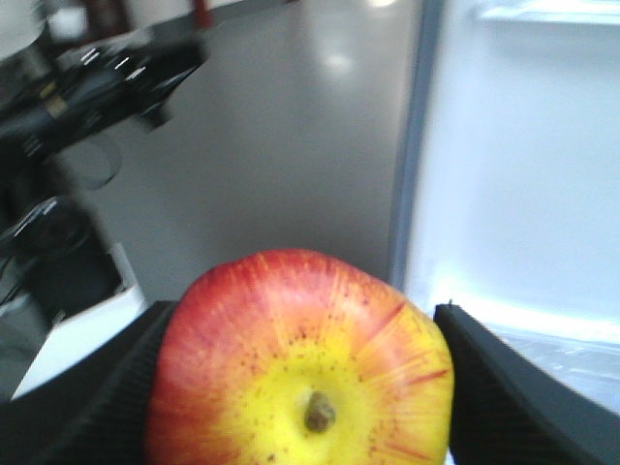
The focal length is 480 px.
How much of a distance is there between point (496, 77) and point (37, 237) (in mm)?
440

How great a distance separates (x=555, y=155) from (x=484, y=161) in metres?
0.061

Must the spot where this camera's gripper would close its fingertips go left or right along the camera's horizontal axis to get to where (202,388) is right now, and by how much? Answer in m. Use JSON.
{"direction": "left", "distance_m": 0.018}

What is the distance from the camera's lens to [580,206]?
479 millimetres

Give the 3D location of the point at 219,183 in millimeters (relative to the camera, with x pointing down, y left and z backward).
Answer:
(-154, 391, -2096)

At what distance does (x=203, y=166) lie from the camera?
2.216 metres

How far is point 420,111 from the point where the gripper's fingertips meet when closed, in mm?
342

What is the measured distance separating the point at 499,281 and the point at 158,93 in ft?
1.417

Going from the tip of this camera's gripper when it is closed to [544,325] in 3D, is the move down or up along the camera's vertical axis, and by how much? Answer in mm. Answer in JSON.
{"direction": "down", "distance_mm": 91}

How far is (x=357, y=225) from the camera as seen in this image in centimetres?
176.2

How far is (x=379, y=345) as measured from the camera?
9.1 cm

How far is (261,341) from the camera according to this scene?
90mm

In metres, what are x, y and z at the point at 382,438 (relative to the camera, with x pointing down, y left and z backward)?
(0.040, -0.013, -0.088)

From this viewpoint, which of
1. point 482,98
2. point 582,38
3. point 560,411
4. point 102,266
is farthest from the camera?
point 102,266

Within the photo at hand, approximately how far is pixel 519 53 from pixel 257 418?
399 millimetres

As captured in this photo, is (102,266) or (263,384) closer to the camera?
(263,384)

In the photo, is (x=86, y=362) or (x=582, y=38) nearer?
(x=86, y=362)

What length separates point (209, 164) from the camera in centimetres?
222.4

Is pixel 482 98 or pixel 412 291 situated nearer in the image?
pixel 482 98

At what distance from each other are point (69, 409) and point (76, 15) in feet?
1.399

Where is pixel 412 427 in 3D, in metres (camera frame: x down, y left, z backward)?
(0.037, -0.018, -0.085)

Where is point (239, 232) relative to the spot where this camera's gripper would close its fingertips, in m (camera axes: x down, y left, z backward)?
(0.021, 0.263, -1.702)

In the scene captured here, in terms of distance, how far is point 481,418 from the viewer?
72mm

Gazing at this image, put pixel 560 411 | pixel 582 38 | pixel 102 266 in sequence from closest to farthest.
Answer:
pixel 560 411
pixel 582 38
pixel 102 266

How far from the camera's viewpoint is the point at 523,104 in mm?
423

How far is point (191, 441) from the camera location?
0.081 meters

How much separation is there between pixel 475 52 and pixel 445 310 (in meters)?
0.341
